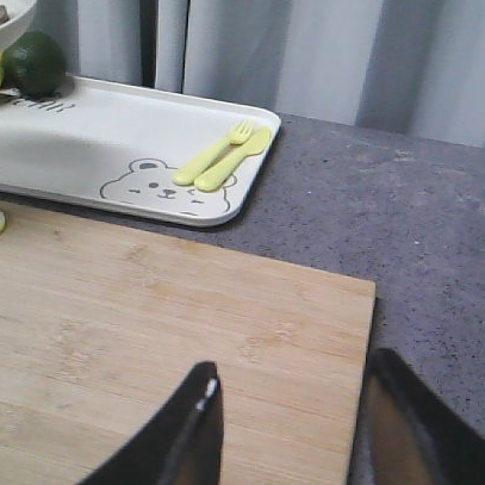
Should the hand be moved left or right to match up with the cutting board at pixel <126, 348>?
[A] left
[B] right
A

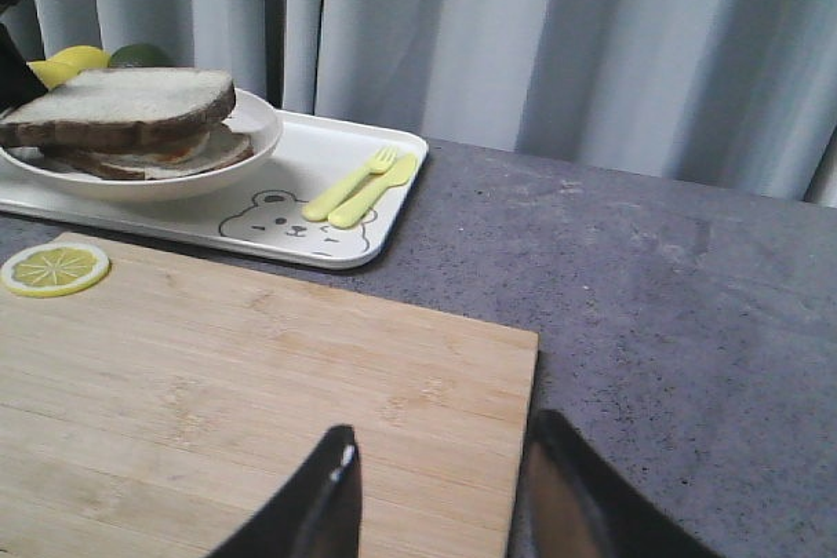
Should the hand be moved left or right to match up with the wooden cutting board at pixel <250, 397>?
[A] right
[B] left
B

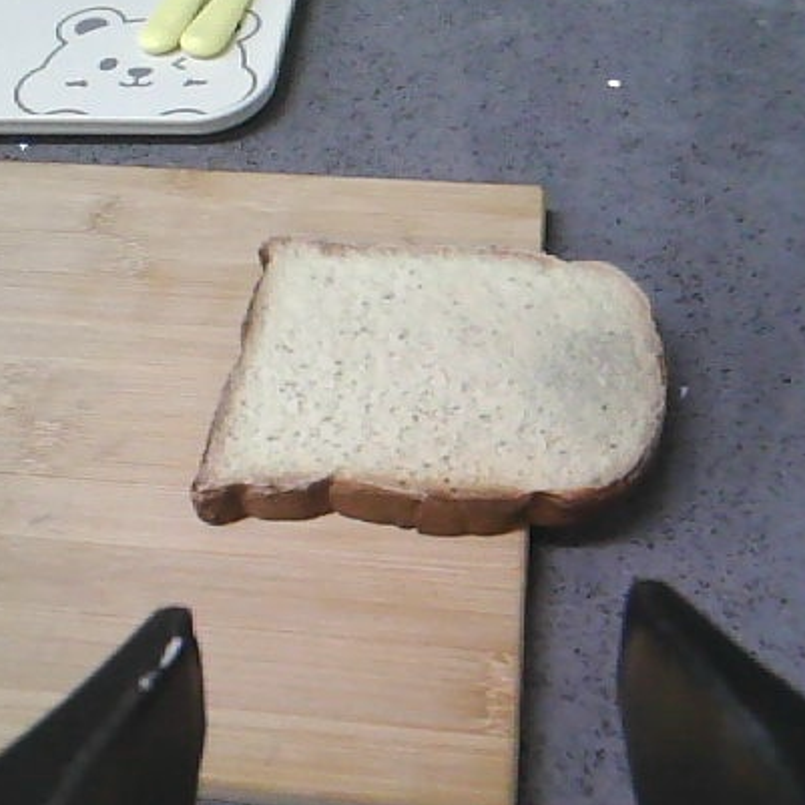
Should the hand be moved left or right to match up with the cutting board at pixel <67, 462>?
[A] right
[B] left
B

